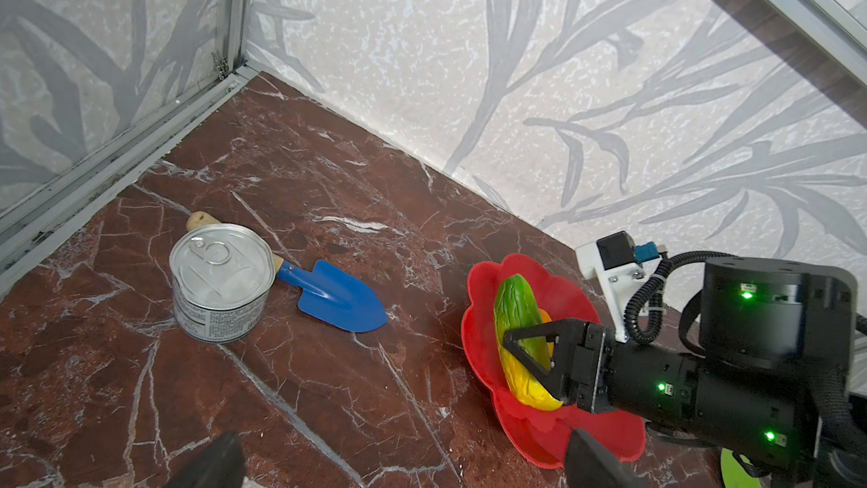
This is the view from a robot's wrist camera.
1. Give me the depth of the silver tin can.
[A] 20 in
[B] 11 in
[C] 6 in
[B] 11 in
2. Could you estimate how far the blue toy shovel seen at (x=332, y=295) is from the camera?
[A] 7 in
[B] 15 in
[B] 15 in
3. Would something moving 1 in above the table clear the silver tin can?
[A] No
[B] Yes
[A] No
